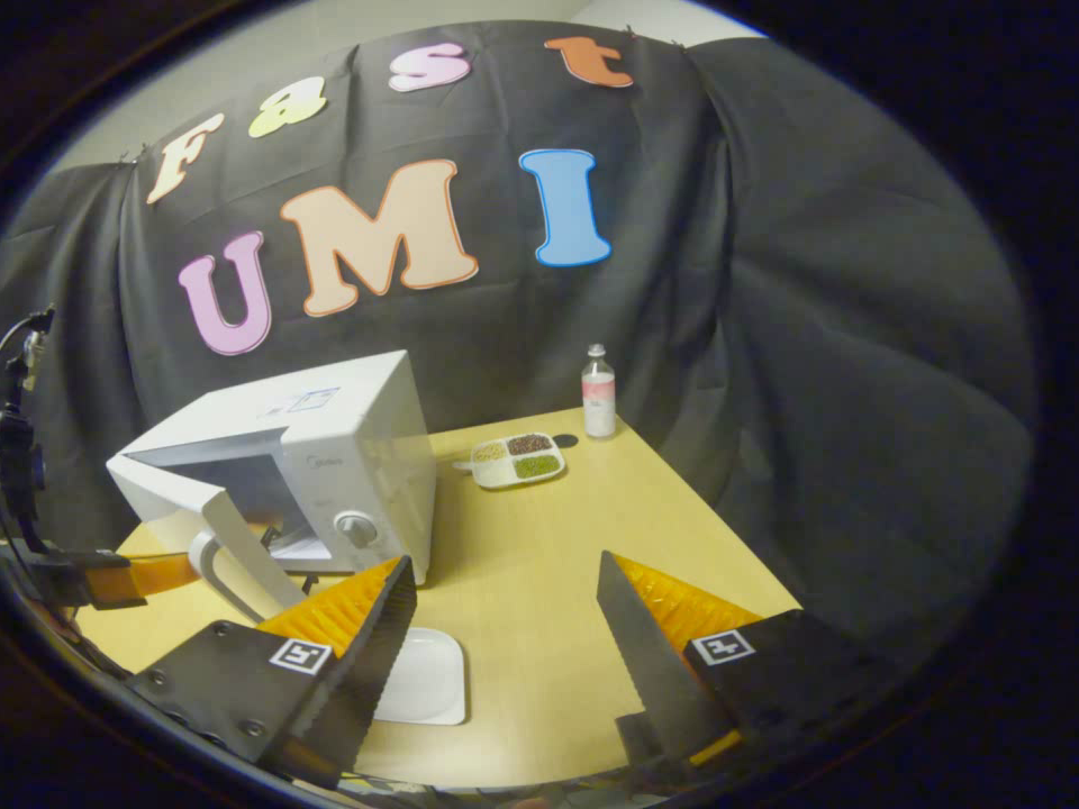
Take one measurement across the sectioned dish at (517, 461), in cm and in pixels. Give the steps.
Actual size: about 16.5 cm
Opposite edges: (468, 470), (561, 452)
Size in the image = sqrt((561 - 468)^2 + (470 - 452)^2) = 95 px
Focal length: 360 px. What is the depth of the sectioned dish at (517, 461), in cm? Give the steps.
Distance = focal length * actual size / size in the image = 360 * 16.5 / 95 = 62.5 cm
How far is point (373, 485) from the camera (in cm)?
30.8
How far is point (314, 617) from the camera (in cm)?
8.5
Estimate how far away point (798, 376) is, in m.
0.545
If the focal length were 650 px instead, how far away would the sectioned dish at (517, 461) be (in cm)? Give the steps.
Distance = focal length * actual size / size in the image = 650 * 16.5 / 95 = 112.9 cm
